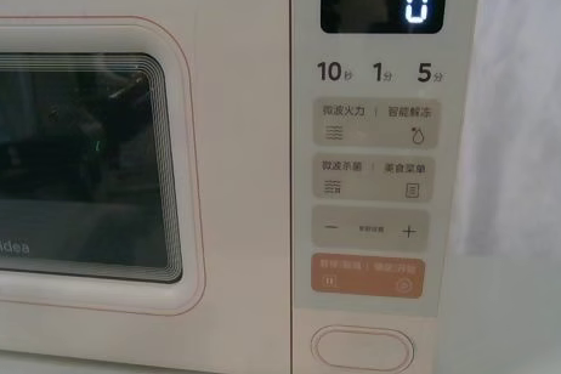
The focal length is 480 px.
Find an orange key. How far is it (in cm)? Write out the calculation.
Position in the image: (368, 276)
Endpoints: (311, 271), (423, 279)
Size in pixels = sqrt((423 - 311)**2 + (279 - 271)**2) = 112 px
Physical size ~ 5.8 cm
Depth = focal length * physical size / size in pixels = 480 * 5.8 / 112 = 24.9 cm
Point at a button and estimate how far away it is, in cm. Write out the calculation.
Position in the image: (362, 349)
Endpoints: (311, 345), (413, 352)
Size in pixels = sqrt((413 - 311)**2 + (352 - 345)**2) = 102 px
Physical size ~ 5.7 cm
Depth = focal length * physical size / size in pixels = 480 * 5.7 / 102 = 26.8 cm
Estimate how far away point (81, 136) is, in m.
0.252
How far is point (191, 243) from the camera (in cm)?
26.3
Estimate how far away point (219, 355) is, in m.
0.287
